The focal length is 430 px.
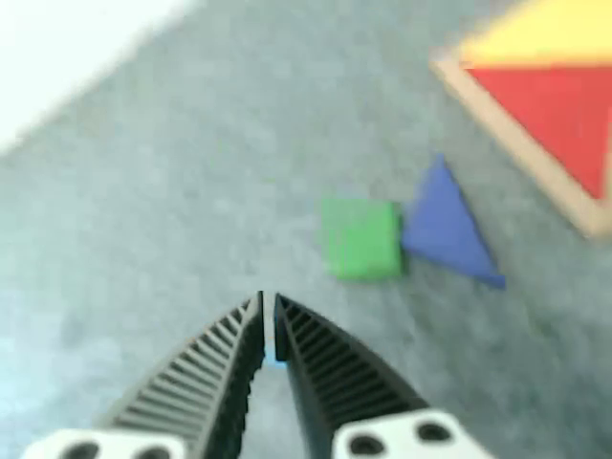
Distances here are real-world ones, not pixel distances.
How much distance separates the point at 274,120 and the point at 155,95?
0.115m

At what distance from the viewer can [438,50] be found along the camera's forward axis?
24.6cm

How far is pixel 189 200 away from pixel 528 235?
190 millimetres

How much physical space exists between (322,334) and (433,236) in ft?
0.352

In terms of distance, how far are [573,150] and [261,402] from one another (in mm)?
177

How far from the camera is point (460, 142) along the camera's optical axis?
0.221 meters

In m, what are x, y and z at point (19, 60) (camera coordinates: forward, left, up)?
(0.377, 0.240, 0.141)

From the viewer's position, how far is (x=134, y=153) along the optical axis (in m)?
0.317

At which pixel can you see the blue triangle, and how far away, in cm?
(446, 229), 19.5 cm

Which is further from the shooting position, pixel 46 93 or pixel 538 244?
pixel 46 93

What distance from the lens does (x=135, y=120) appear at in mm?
330

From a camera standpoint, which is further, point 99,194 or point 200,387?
point 99,194

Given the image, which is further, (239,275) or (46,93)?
(46,93)

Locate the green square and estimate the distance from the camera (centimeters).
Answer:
(360, 239), 21.0 centimeters

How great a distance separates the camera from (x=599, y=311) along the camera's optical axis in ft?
0.539

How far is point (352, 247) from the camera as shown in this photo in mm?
210

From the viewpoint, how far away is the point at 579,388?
0.515 feet

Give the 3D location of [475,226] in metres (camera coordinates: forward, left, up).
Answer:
(0.195, -0.080, -0.001)

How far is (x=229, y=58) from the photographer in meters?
0.313
